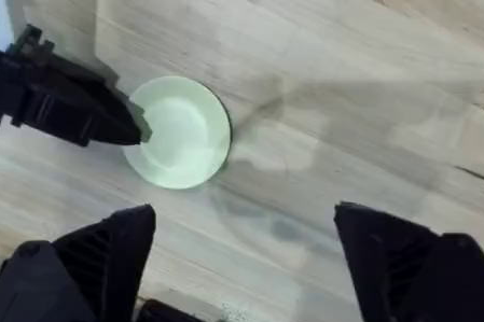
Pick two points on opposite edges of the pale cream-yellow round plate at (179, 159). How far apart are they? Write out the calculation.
True size ≈ 11.1 cm
Opposite edges: (171, 187), (185, 79)
Apparent size = √((185 - 171)² + (187 - 79)²) = 109 px
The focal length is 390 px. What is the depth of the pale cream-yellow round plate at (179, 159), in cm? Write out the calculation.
Depth = focal length × true size / apparent size = 390 × 11.1 / 109 = 39.7 cm
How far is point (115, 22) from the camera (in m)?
0.39
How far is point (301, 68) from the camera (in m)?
0.39
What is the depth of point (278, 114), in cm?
39.7
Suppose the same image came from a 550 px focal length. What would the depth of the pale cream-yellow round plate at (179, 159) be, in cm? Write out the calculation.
Depth = focal length × true size / apparent size = 550 × 11.1 / 109 = 56.0 cm
